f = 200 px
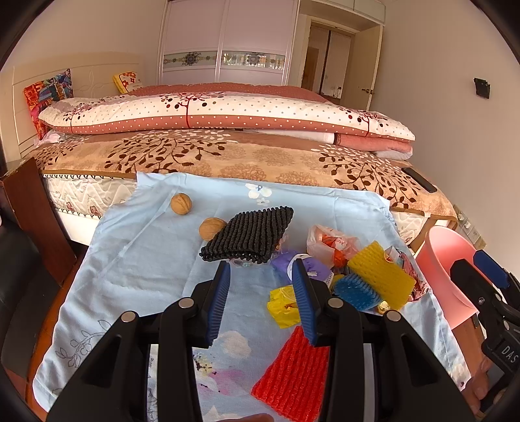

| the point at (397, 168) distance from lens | 596 millimeters |
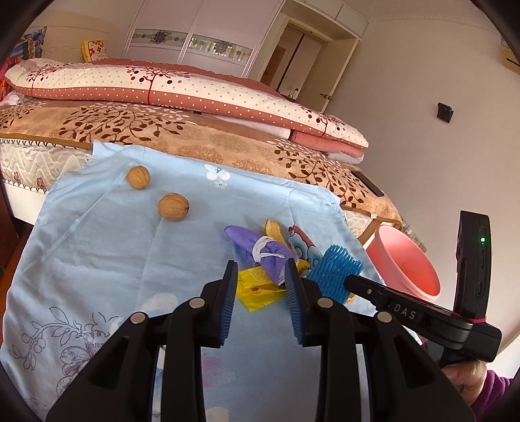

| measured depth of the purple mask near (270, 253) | 198 millimeters |
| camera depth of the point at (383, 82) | 1483 millimeters |
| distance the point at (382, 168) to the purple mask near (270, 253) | 1803 millimeters |
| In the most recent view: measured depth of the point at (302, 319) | 73 millimeters |
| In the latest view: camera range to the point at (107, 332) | 105 millimeters |
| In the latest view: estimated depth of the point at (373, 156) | 1646 millimeters |
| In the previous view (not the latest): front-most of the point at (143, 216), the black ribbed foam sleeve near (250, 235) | The black ribbed foam sleeve near (250, 235) |
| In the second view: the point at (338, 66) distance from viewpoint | 2087 millimeters |
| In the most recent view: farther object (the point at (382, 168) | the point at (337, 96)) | The point at (337, 96) |
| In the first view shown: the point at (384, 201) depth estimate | 405 millimeters |
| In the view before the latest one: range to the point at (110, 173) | 414 millimeters |
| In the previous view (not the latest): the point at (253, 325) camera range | 181 millimeters |
